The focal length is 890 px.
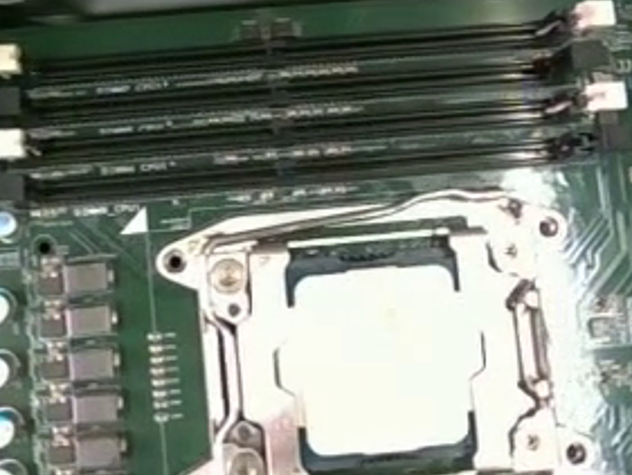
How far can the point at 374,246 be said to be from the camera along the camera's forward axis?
0.720 ft

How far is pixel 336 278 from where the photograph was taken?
0.707 feet

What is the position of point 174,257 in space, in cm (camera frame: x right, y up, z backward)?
(-3.5, -0.5, -22.0)

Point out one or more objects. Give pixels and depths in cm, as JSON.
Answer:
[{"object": "cpu cover", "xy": [241, 386], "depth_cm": 21.4}]

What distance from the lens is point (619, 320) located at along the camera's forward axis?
0.755 feet

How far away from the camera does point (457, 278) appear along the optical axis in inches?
8.65

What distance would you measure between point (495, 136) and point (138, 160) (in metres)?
0.09

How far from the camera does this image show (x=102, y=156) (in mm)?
216

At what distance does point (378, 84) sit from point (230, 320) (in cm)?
7.0

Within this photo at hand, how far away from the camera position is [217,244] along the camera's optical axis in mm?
218

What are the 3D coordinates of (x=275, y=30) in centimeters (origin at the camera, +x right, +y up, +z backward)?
(-1.1, 5.3, -22.6)

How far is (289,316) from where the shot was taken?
0.704ft

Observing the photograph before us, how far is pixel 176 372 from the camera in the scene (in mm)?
218

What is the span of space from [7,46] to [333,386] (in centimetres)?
11.0

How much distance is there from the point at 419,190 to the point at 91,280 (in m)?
0.08
